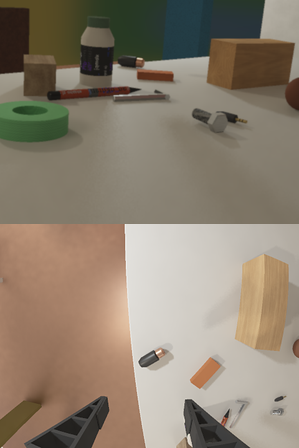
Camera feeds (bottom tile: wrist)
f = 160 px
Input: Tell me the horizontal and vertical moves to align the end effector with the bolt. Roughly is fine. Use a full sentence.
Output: Aiming the tool tip at the bolt without moving forward requires 0.31 m to the right and 0.14 m down.
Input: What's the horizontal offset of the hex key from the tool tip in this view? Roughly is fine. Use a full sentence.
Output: The left/right displacement of the hex key relative to the tool tip is 0.19 m to the right.
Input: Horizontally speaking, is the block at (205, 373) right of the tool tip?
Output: Yes
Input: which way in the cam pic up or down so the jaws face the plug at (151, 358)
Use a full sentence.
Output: In the wrist camera frame, the gripper points at the plug at (151, 358) by going up.
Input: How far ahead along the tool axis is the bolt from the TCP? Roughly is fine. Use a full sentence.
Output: Along the gripper's pointing direction, the bolt lies ahead of the fingertips by 0.11 m.
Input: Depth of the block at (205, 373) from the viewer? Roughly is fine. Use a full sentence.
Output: The camera sees the block at (205, 373) at a depth of 0.25 m.
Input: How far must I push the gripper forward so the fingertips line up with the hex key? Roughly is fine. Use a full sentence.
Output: Looking down the gripper's axis, the fingertips are behind the hex key by 0.12 m.
